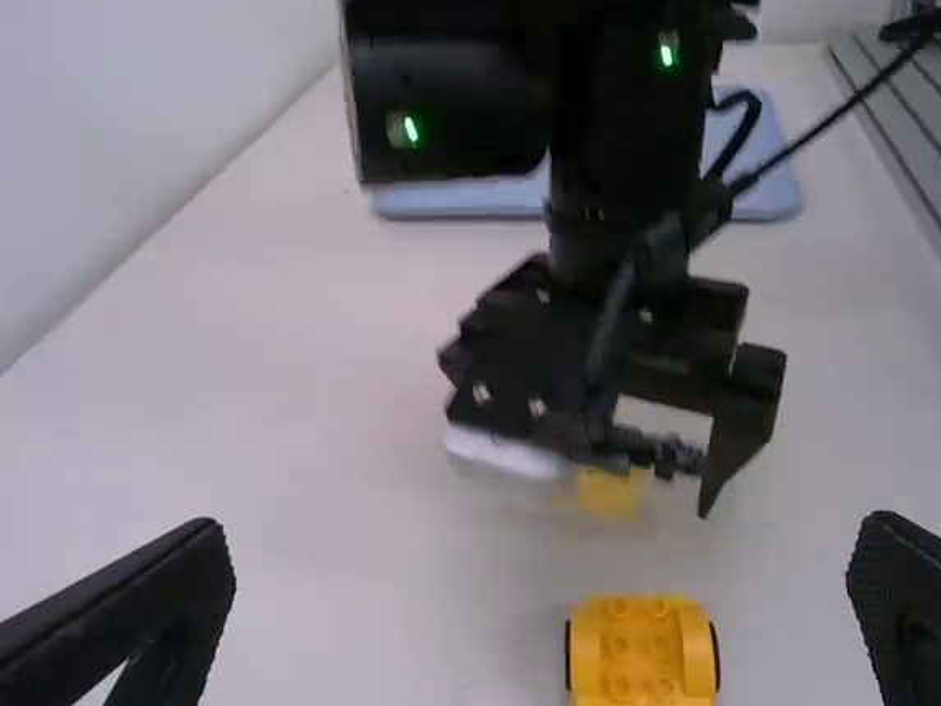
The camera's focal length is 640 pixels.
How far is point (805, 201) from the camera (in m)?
0.54
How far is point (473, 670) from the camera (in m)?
0.27
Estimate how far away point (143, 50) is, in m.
0.59
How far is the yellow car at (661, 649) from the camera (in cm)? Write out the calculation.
Actual size ≈ 5.7 cm
Opposite edges: (567, 649), (716, 649)
Size in pixels = 716 - 567 = 149 px
Depth = focal length · actual size / size in pixels = 640 · 5.7 / 149 = 24.5 cm
